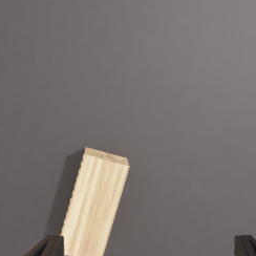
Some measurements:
How far away does the block at <94, 204> sit from the point where this was shot? ~43.6 cm
what is distance of pixel <63, 128> to the camera ~47.0 cm
How far does pixel <203, 136> lie from the point of view of this shot? ~48.1 cm
distance the block at <94, 204> and pixel <138, 45> ~17.6 cm
Tell me the distance from the viewpoint to pixel <210, 134>. ~48.1 cm
How far are pixel <185, 172> and pixel <210, 134> from each other? ~5.1 cm
does pixel <231, 151> exceed 94 cm in distance from the camera no
